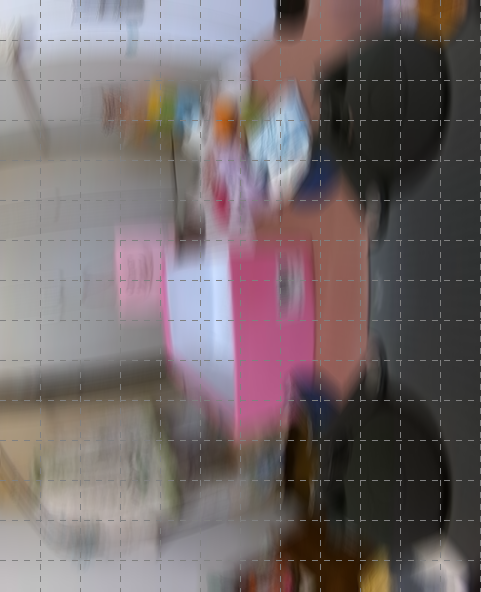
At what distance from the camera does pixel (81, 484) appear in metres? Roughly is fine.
It's 0.77 meters away.

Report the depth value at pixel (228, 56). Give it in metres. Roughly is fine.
The depth is 0.62 meters.

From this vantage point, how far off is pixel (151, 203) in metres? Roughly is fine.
Roughly 1.18 meters.

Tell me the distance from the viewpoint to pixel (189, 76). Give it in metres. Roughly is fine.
About 0.69 meters from the camera.

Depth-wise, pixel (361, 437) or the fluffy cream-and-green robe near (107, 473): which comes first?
I'd say pixel (361, 437).

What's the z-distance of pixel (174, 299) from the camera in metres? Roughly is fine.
That's 0.52 meters.

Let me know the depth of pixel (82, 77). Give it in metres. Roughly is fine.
Estimated at 0.58 meters.

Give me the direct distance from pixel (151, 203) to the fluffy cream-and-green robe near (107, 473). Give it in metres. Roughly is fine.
Around 1.18 meters, point to point.

